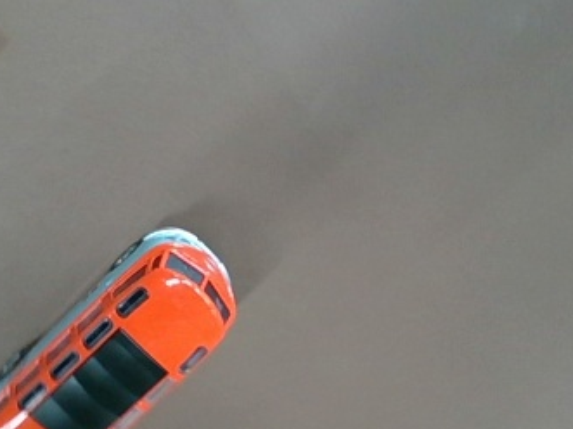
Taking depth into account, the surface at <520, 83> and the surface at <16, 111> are 22.9 cm apart.
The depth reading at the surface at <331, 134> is 31.4 cm.
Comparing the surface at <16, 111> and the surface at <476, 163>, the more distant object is the surface at <476, 163>.
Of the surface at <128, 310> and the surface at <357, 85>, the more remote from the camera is the surface at <357, 85>.
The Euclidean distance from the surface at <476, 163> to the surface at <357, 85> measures 7.1 cm.
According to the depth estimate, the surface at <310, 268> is 32.1 cm from the camera.
